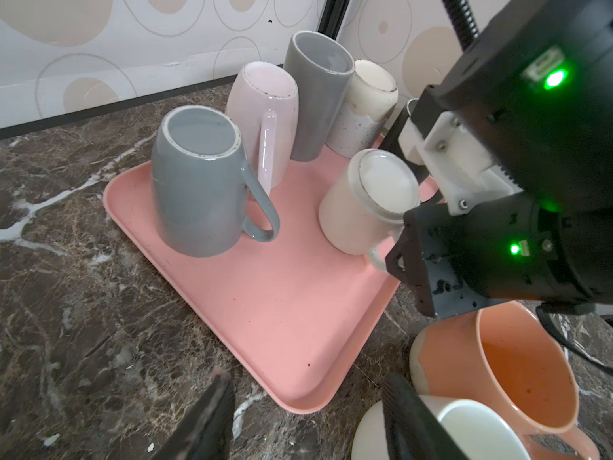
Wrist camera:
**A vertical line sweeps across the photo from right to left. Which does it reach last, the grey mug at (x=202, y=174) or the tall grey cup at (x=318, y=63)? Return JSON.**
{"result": "the grey mug"}

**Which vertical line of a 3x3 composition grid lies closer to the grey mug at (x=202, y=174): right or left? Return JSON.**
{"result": "left"}

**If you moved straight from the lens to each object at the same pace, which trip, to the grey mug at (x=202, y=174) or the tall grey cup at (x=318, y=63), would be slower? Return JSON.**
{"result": "the tall grey cup"}

